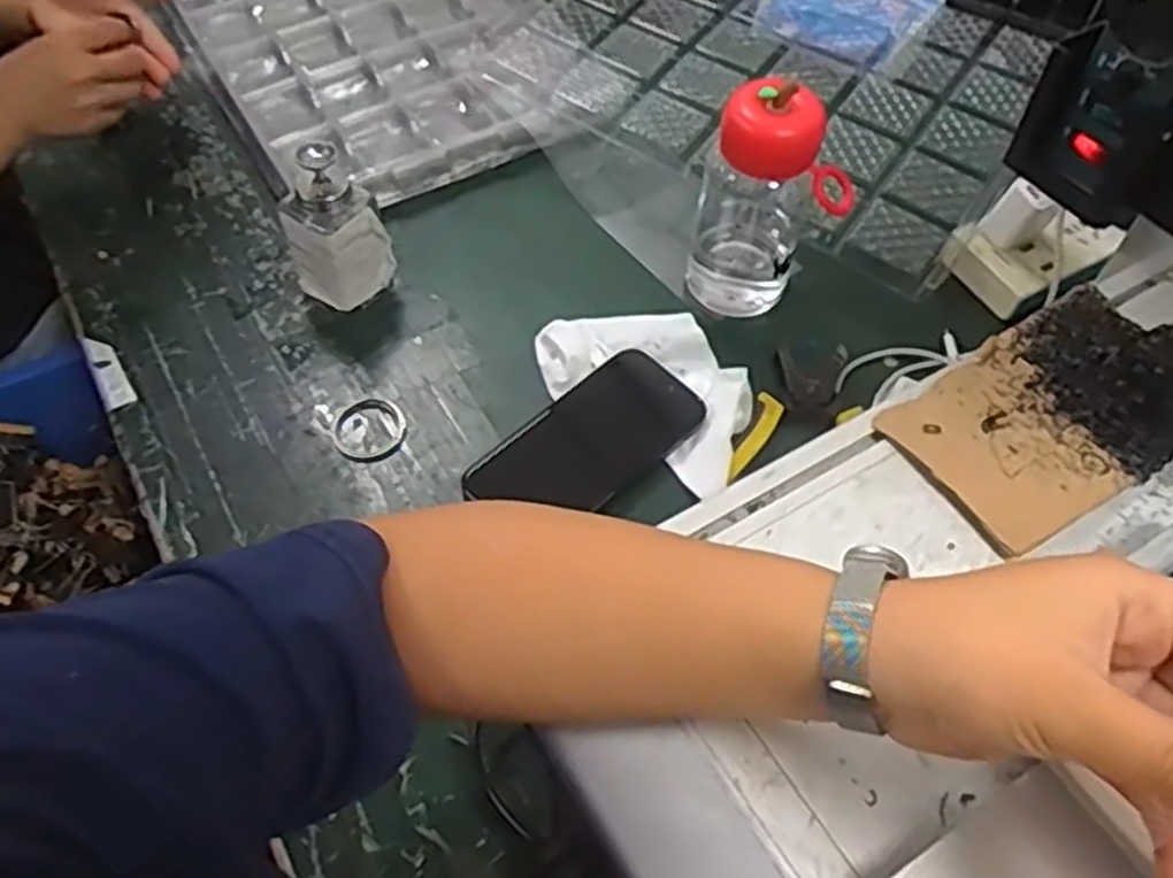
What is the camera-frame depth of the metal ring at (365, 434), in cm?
62.1
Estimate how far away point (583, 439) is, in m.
0.61
